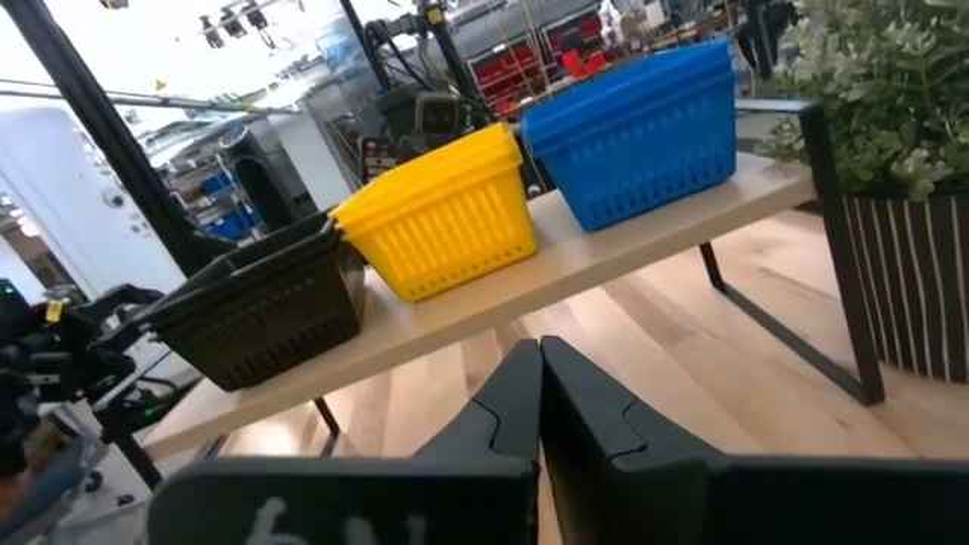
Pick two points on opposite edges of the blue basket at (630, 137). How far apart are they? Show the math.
Real size: about 9.9 cm
Opposite edges: (549, 171), (733, 100)
Size in pixels = sqrt((733 - 549)^2 + (171 - 100)^2) = 197 px
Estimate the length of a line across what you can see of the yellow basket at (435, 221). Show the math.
Real size: about 10.1 cm
Opposite edges: (362, 253), (521, 185)
Size in pixels = sqrt((521 - 362)^2 + (253 - 185)^2) = 173 px
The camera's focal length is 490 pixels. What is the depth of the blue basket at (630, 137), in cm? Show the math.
Depth = focal length * real size / size in pixels = 490 * 9.9 / 197 = 24.6 cm
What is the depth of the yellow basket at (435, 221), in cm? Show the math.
Depth = focal length * real size / size in pixels = 490 * 10.1 / 173 = 28.6 cm
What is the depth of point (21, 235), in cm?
313.2
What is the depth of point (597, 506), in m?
0.06
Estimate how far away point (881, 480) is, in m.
0.03
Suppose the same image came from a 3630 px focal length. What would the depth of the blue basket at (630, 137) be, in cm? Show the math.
Depth = focal length * real size / size in pixels = 3630 * 9.9 / 197 = 182.4 cm
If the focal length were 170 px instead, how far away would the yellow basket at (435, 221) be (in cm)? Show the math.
Depth = focal length * real size / size in pixels = 170 * 10.1 / 173 = 9.9 cm
